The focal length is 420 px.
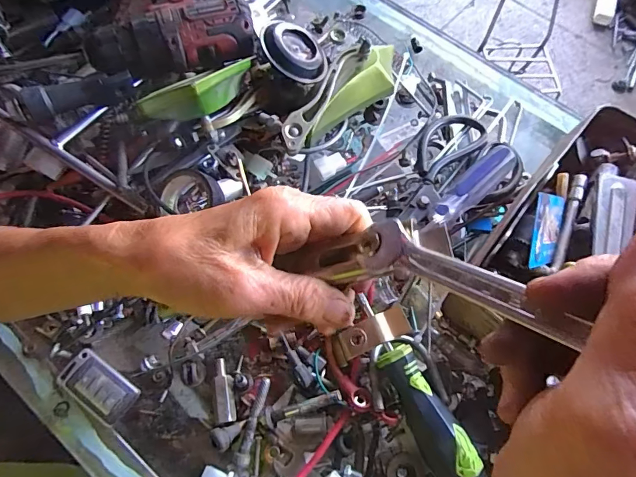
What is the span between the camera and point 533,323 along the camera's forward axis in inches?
5.48

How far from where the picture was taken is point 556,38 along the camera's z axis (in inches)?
74.98

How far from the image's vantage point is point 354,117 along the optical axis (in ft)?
1.386

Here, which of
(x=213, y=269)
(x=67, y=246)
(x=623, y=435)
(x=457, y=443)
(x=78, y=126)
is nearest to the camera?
(x=623, y=435)

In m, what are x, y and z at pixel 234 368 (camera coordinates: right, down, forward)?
(-0.067, 0.105, 0.336)

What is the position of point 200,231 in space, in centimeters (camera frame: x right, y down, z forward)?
(-5.6, -0.3, 19.8)

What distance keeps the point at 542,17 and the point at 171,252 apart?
2311 millimetres

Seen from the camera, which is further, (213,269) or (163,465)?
(163,465)

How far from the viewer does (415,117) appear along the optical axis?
1.433 feet

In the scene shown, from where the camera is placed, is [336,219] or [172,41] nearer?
[336,219]

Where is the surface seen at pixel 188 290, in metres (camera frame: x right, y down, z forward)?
(-0.060, 0.024, 0.194)

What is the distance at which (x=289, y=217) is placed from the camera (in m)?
0.199

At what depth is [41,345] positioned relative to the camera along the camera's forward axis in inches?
13.28

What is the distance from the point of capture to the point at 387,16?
0.497m

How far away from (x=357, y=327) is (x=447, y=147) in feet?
0.677

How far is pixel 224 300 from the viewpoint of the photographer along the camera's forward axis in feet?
0.629

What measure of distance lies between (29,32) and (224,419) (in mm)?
434

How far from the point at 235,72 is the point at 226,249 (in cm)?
21.0

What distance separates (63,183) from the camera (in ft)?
1.254

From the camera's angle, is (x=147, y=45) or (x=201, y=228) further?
(x=147, y=45)

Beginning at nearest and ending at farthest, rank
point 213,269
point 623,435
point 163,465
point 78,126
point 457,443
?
point 623,435
point 213,269
point 457,443
point 163,465
point 78,126

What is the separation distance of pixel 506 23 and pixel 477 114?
1.867 m

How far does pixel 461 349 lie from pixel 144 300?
0.856ft
